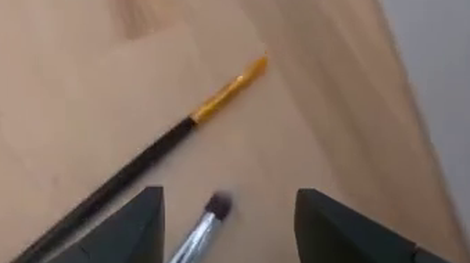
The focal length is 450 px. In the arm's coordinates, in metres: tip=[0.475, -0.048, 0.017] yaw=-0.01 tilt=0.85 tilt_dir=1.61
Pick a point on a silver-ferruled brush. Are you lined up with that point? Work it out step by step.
Silver-ferruled brush: at (187, 249)
Where the gripper would land if lowered vertically: (235, 250)
Gap right in the picture ≈ -0.013 m
Gap up in the picture ≈ 0.000 m
Picture right, in the arm's axes = (cos(yaw), sin(yaw)) = (cos(-0.01), sin(-0.01)) = (1.000, -0.010)
Picture up, in the arm's axes = (-sin(yaw), cos(yaw)) = (0.010, 1.000)
Move = gap right × picture right + gap up × picture up = -0.013 × (1.000, -0.010) + 0.000 × (0.010, 1.000) = (-0.013, 0.000) m
Goal = tip + move = (0.475, -0.048) + (-0.013, 0.000) = (0.462, -0.048) m
Length of the move = √((-0.013)² + 0.000²) = 0.013 m
Lined up (within 0.02 m)? 0.013 < 0.02, so yes
